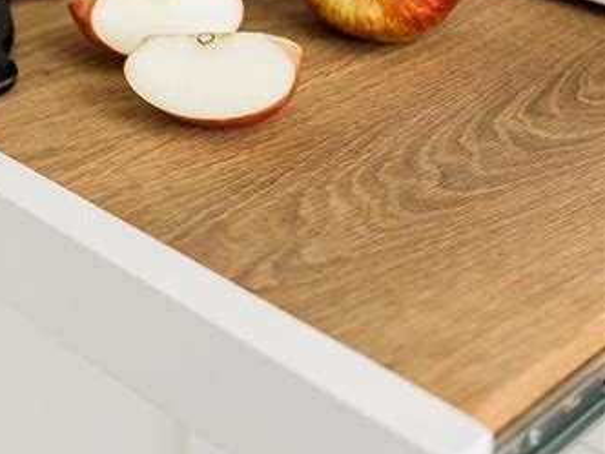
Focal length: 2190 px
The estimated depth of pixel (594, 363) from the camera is 0.79 m.
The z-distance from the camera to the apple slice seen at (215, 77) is 0.92 m.
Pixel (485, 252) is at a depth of 0.84 m.
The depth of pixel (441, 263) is 0.83 m.
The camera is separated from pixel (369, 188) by 0.88 m.
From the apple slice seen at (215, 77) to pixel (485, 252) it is 0.14 m.
